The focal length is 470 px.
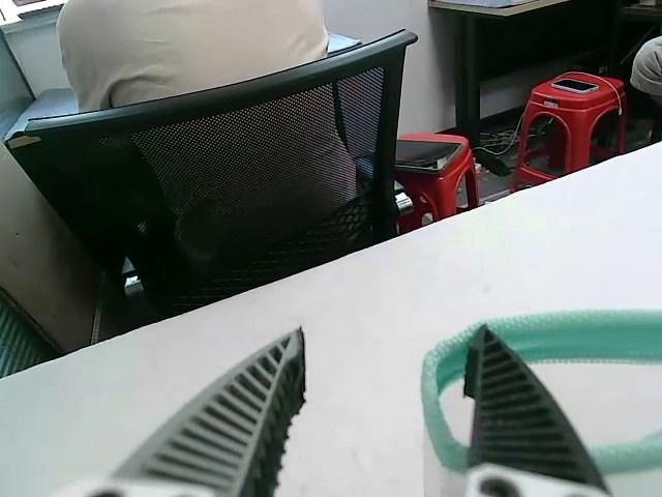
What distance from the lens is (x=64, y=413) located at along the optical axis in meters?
0.361

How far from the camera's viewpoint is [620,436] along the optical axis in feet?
0.909

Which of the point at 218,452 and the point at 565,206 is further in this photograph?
the point at 565,206

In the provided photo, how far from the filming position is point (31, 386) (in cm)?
38.8

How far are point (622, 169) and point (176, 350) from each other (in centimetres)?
46.6

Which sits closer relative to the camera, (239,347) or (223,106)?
(239,347)

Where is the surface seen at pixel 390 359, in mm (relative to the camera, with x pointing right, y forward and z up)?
(44, 347, -82)

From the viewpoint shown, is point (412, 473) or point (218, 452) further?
point (412, 473)

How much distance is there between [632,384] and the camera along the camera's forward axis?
0.998 ft

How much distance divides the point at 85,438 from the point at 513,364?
339mm

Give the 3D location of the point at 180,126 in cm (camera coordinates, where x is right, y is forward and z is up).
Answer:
(-18.4, 57.2, 15.0)

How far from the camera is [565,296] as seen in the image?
0.365 meters

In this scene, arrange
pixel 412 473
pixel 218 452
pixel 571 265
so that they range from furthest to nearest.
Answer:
pixel 571 265
pixel 412 473
pixel 218 452

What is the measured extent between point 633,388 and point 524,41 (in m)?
1.962

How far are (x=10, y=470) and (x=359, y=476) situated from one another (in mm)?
249

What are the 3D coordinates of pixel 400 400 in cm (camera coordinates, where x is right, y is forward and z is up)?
(4.7, 31.9, -10.3)

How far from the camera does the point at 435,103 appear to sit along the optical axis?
2150mm

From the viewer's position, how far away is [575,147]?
152.2 cm

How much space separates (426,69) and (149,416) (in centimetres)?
203.7

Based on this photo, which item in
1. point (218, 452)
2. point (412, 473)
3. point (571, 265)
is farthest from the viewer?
point (571, 265)

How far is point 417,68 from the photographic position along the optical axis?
6.782ft

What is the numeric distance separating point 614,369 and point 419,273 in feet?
0.525

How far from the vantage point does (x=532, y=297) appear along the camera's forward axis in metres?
0.370
